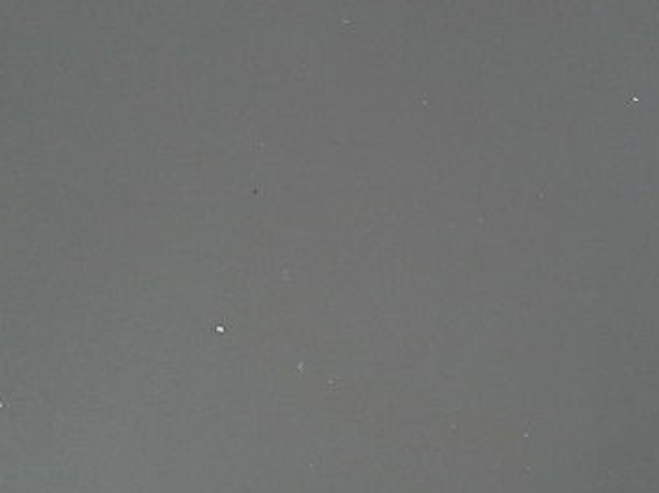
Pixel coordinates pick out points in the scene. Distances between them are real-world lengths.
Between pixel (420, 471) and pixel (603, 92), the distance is 7.1 inches.
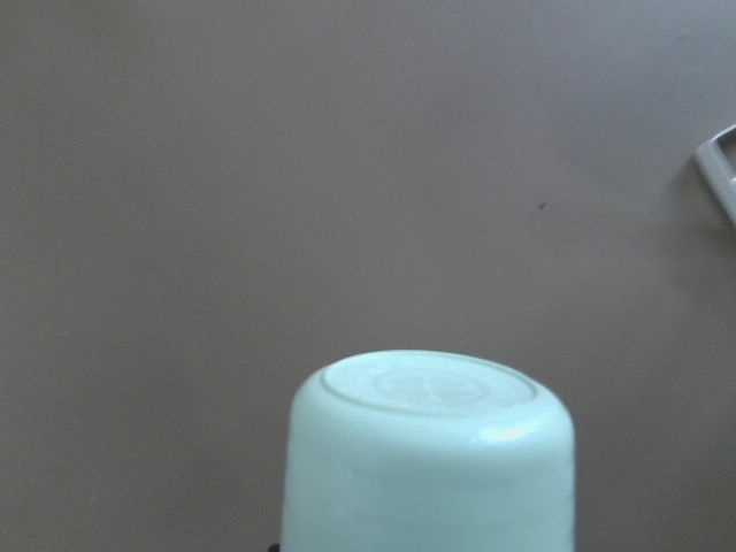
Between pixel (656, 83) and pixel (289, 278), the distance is 10.0 inches.
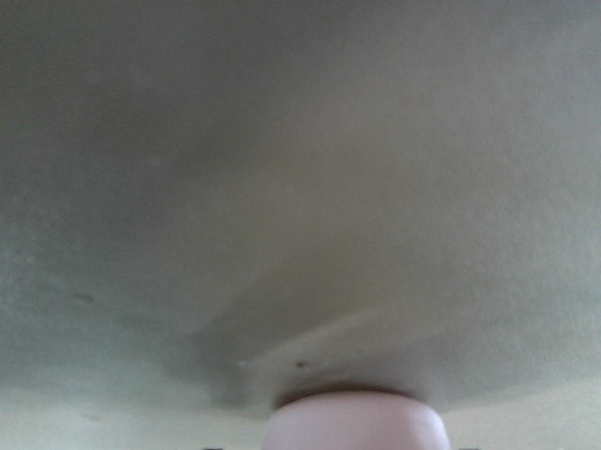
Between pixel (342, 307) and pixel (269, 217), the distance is 1.2 inches.
